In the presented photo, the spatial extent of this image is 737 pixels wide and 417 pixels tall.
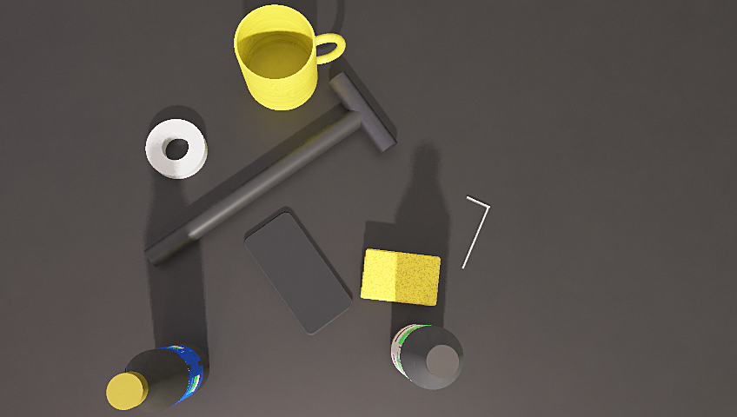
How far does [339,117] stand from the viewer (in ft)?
2.737

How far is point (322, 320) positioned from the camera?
0.805 m

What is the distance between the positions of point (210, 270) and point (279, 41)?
298mm

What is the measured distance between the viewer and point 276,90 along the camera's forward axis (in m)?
0.777

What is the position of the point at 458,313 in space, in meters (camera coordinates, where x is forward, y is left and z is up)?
(0.824, -0.109, -0.127)

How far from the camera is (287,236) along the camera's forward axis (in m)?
0.819

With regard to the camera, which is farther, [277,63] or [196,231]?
[277,63]

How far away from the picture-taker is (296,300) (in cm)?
80.7

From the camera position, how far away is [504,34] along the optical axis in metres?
0.883

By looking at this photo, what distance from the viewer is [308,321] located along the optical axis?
0.804 meters

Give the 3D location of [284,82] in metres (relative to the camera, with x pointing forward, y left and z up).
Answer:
(0.752, 0.093, 0.140)

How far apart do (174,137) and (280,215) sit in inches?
6.41

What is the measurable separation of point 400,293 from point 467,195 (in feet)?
0.510

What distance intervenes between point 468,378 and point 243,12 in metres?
0.536

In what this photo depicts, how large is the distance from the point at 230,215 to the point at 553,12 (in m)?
0.493

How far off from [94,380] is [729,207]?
80.7cm

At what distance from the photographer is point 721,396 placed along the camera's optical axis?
0.825m

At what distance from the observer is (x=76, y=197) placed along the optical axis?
2.691 feet

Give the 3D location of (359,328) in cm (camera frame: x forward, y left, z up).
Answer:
(81.4, 1.1, -14.4)
